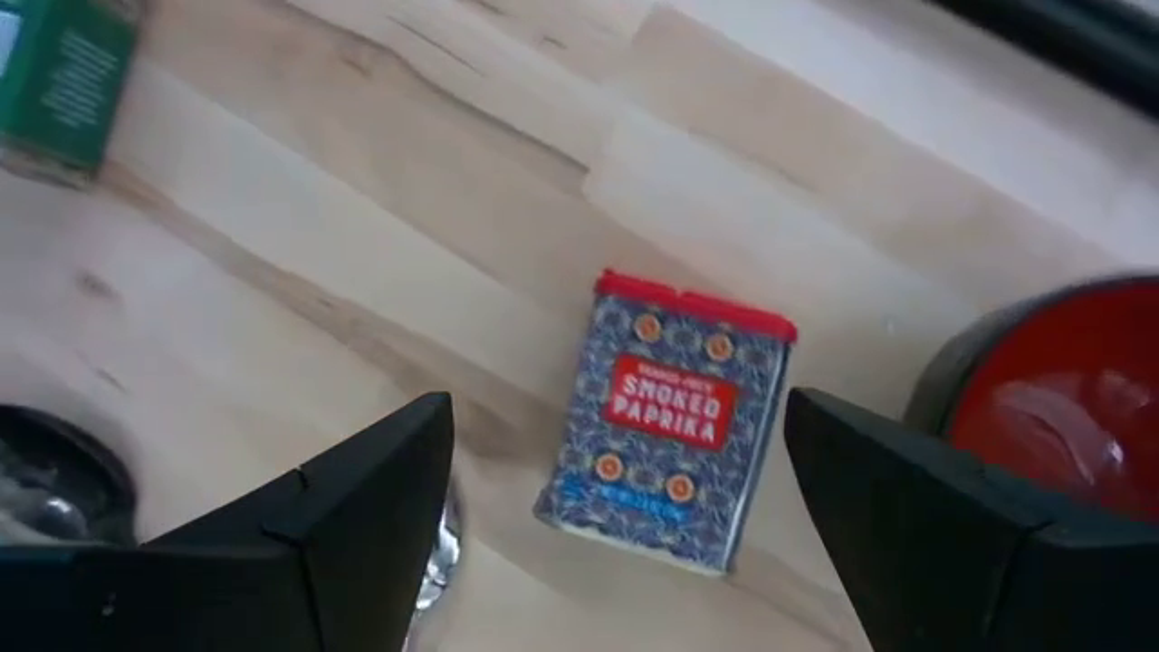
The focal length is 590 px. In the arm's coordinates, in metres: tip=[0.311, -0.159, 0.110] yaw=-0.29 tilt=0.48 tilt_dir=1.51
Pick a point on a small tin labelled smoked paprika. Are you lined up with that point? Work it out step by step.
Small tin labelled smoked paprika: pixel (669, 431)
Going straight down, the gripper lands at: (638, 406)
Offset right in the image: about 0.010 m
Offset up in the image: about -0.008 m
Image right, in the arm's axes = (cos(yaw), sin(yaw)) = (cos(-0.29), sin(-0.29)) = (0.958, -0.286)
Image up, in the arm's axes = (-sin(yaw), cos(yaw)) = (0.286, 0.958)
Move = offset right * image right + offset up * image up = 0.010 * (0.958, -0.286) + (-0.008) * (0.286, 0.958) = (0.007, -0.011) m
Target = tip + move = (0.311, -0.159) + (0.007, -0.011) = (0.318, -0.170) m
Length of the move = sqrt(0.007^2 + (-0.011)^2) = 0.013 m
Lined up (within 0.02 m)? 0.013 < 0.02, so yes
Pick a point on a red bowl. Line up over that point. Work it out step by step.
Red bowl: pixel (1060, 388)
Going straight down, the gripper lands at: (638, 406)
Offset right in the image: about 0.135 m
Offset up in the image: about 0.005 m
Image right, in the arm's axes = (cos(yaw), sin(yaw)) = (cos(-0.29), sin(-0.29)) = (0.958, -0.286)
Image up, in the arm's axes = (-sin(yaw), cos(yaw)) = (0.286, 0.958)
Move = offset right * image right + offset up * image up = 0.135 * (0.958, -0.286) + 0.005 * (0.286, 0.958) = (0.131, -0.034) m
Target = tip + move = (0.311, -0.159) + (0.131, -0.034) = (0.442, -0.193) m
Length of the move = sqrt(0.131^2 + (-0.034)^2) = 0.135 m
Lined up already (within 0.02 m)? 0.135 >= 0.02, so no
